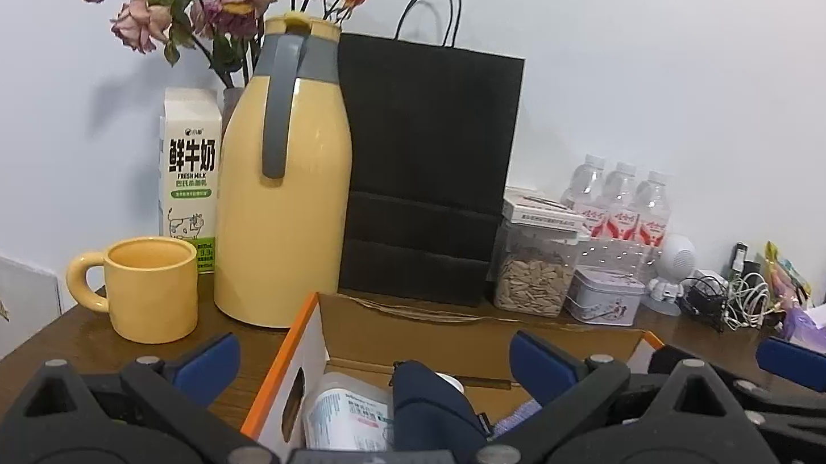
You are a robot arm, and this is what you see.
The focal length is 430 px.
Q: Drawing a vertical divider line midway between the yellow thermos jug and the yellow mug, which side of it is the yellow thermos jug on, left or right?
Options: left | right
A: right
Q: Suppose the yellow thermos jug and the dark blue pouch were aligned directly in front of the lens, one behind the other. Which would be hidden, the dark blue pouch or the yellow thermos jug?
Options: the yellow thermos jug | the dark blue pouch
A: the yellow thermos jug
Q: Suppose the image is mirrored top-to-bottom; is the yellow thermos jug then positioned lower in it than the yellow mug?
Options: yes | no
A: yes
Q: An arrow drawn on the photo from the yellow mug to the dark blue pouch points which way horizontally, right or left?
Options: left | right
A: right
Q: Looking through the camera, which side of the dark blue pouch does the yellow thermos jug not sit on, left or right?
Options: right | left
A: right
